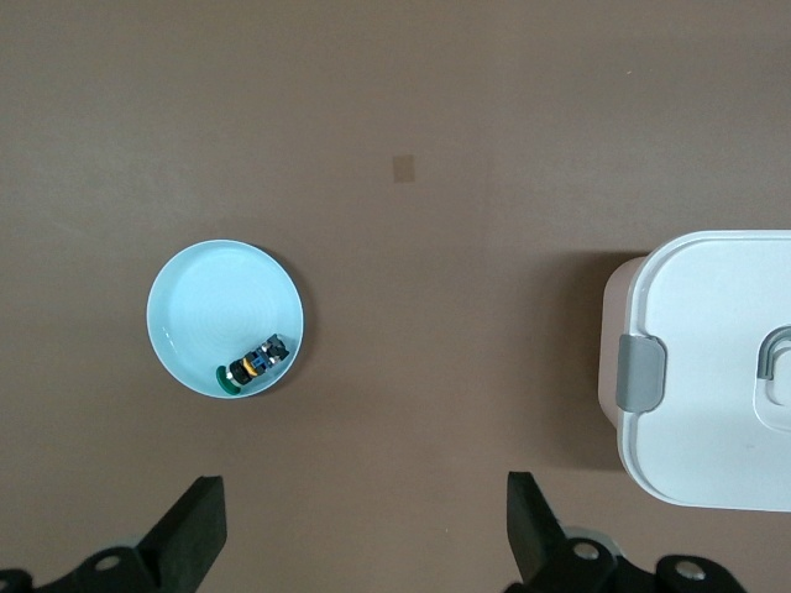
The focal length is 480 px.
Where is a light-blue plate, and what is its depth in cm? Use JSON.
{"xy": [220, 297], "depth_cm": 56.1}
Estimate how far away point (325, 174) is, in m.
0.539
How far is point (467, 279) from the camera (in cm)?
54.3
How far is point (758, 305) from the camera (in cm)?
38.0
